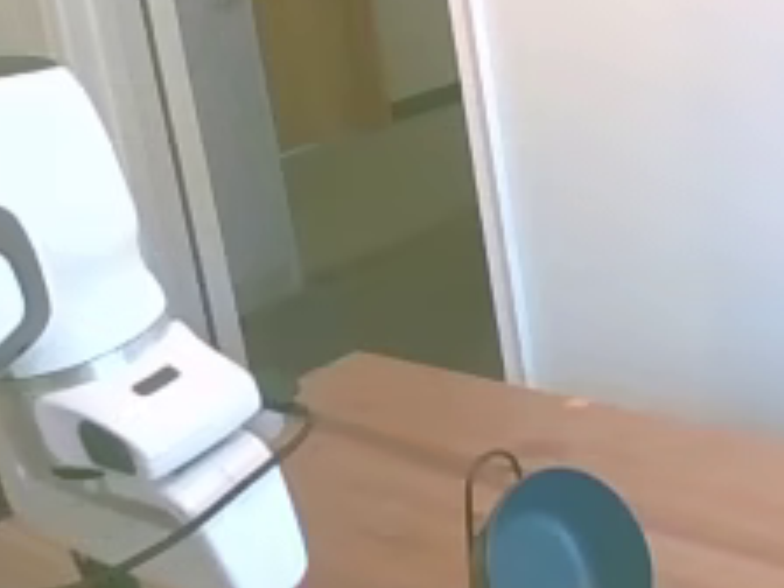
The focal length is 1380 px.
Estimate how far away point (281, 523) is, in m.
0.607
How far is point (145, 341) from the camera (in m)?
0.613
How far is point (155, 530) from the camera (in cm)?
62.4
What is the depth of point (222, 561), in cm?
58.8
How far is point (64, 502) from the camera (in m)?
0.674
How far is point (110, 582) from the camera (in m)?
0.702
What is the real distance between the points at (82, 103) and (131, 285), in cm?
8.3
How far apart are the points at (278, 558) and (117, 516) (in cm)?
9.2
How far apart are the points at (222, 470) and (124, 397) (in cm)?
5.3
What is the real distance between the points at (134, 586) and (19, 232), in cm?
24.7
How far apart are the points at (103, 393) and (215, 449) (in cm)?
5.4
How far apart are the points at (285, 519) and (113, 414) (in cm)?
8.8
